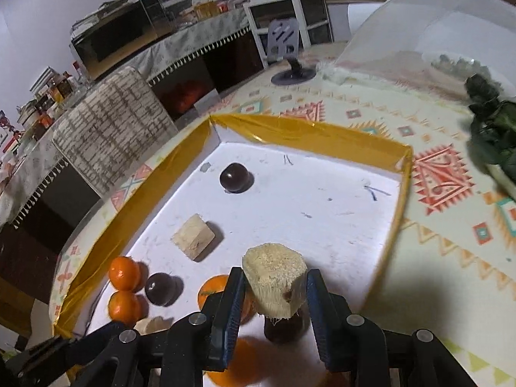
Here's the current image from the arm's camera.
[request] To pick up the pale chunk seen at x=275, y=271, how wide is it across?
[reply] 2.9 centimeters
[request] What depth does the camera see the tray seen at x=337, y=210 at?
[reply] 18.9 centimeters
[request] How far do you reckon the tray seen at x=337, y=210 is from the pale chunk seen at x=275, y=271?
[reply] 9.5 centimeters
